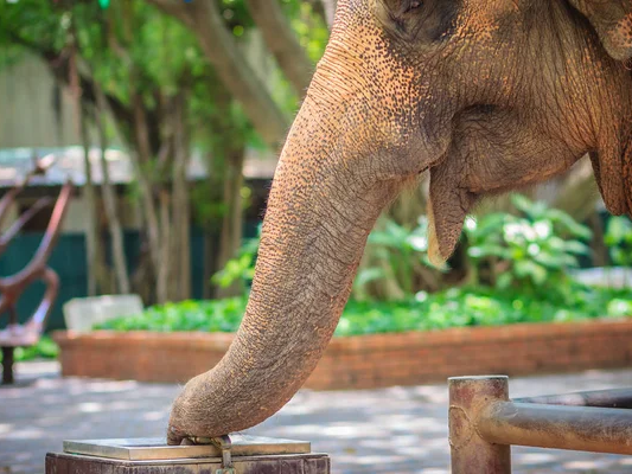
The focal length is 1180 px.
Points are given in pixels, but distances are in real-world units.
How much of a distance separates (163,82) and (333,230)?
653 inches

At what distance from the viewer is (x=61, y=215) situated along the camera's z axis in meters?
14.0

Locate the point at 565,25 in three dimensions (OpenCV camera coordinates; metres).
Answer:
(0.57, -0.49, 2.73)

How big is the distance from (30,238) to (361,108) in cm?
2023

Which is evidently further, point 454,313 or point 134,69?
point 134,69

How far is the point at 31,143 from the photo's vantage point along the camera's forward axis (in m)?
23.9

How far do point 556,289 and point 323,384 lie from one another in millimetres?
4336

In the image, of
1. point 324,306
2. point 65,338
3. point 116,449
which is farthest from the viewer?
point 65,338

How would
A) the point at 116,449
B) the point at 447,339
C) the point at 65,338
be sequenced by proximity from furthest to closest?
the point at 65,338
the point at 447,339
the point at 116,449

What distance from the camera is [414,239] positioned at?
533 inches

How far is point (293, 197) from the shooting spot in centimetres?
261

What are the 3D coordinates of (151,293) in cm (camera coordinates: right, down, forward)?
(-304, 104, 2172)

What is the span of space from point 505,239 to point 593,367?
2573 millimetres

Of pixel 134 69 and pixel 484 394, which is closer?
pixel 484 394

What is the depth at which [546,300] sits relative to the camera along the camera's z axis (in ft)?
45.6

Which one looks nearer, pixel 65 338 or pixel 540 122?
pixel 540 122

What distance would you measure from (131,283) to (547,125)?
19406 millimetres

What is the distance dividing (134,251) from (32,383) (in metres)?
10.3

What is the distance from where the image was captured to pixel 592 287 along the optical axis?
1492cm

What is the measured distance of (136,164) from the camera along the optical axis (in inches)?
782

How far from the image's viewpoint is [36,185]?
69.0 ft

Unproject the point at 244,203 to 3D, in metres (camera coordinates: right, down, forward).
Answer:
(-1.39, -0.66, 23.08)

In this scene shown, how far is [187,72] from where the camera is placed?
756 inches
